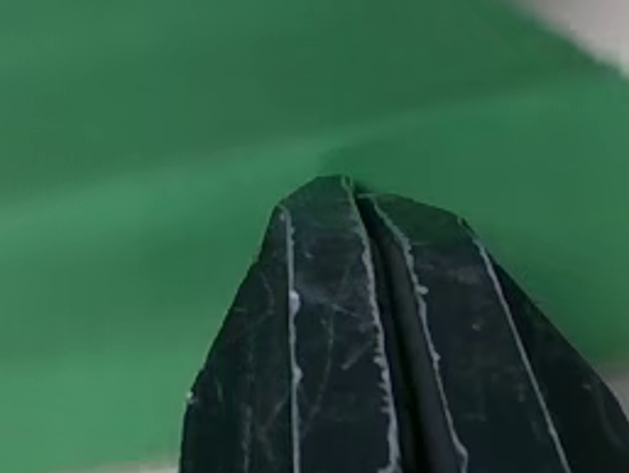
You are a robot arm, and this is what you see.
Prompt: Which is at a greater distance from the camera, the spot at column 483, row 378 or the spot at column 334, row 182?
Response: The spot at column 334, row 182

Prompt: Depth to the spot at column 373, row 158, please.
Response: 100mm

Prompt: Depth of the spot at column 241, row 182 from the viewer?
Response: 100mm

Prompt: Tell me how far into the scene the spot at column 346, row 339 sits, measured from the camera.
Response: 70mm

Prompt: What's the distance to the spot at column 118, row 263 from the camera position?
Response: 106mm

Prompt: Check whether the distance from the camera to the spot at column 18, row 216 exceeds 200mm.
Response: No

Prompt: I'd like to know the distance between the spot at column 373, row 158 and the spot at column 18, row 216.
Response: 39mm

